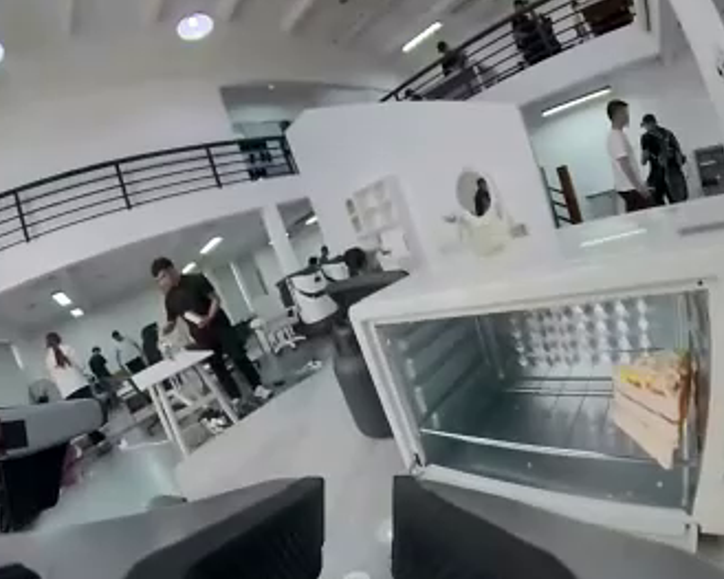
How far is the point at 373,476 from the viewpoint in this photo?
47.0 cm

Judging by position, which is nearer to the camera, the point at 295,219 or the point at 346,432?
the point at 346,432

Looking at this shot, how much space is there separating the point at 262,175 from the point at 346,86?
306.8 centimetres

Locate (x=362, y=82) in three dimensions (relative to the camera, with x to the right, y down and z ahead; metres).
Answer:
(0.007, -4.736, 7.012)

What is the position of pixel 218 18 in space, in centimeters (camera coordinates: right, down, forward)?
(-257.0, -499.8, 494.1)

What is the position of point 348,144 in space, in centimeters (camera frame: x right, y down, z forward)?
(-19.1, -215.3, 474.3)

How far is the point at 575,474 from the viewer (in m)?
0.30

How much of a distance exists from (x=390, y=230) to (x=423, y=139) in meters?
1.30

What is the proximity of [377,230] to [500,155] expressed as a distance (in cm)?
199.5

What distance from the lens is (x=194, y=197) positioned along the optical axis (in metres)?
4.63

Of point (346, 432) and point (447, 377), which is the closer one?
point (447, 377)

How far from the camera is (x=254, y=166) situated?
17.894 ft

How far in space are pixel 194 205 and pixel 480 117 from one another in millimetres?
4051

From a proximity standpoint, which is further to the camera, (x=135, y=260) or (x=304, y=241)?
(x=304, y=241)

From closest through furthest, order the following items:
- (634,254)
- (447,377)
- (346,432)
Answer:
1. (634,254)
2. (447,377)
3. (346,432)

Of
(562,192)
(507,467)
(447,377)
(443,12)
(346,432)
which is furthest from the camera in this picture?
(443,12)

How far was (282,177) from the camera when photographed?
220.60 inches

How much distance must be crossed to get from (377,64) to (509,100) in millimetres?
4494

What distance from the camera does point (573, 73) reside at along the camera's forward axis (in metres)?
3.56

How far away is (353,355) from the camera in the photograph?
0.55 m

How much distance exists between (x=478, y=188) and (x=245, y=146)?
12.988 feet

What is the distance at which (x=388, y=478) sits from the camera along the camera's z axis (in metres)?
0.45

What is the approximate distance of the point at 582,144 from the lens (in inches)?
171.43
